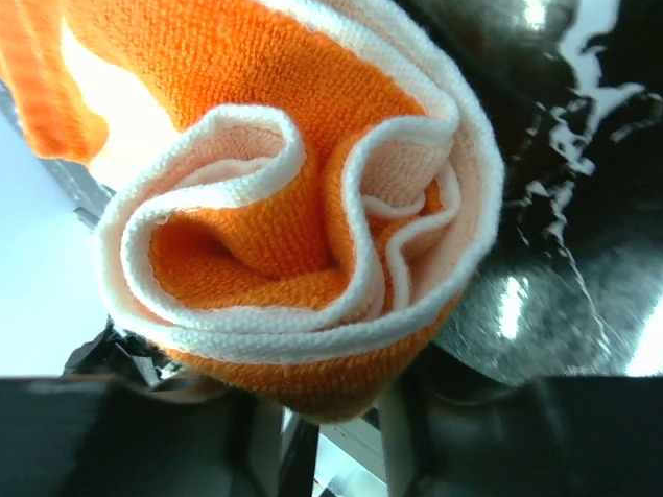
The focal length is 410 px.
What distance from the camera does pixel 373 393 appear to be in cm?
7.2

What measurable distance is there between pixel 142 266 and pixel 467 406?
0.055 metres

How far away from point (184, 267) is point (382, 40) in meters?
0.056

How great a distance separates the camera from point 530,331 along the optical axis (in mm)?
122

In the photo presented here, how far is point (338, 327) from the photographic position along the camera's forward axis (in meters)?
0.066

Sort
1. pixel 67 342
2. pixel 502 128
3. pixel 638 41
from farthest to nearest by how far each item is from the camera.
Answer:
1. pixel 67 342
2. pixel 502 128
3. pixel 638 41

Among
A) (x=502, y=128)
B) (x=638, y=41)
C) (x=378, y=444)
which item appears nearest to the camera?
(x=638, y=41)

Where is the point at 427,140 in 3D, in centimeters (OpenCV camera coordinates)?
(1.7, -2.0, 7.4)

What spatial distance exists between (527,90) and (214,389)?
80 millimetres

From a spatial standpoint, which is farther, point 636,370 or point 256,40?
point 636,370

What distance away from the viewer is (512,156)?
9.0cm

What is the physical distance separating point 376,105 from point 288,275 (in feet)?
0.116

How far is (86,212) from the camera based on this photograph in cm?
58.2

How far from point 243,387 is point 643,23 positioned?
0.282 ft

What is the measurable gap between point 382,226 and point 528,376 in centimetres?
9.4

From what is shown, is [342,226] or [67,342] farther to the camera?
[67,342]

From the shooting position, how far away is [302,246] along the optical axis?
0.239 ft

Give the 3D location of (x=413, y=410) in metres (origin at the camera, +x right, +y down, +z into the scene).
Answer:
(0.015, 0.030, 0.074)

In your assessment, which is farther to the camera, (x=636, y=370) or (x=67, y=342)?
(x=67, y=342)

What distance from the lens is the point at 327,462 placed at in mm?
538

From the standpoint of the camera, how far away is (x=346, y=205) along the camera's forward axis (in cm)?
7.0

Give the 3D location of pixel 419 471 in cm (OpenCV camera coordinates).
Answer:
(1.5, 3.9, 7.0)

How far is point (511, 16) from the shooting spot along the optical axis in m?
0.073
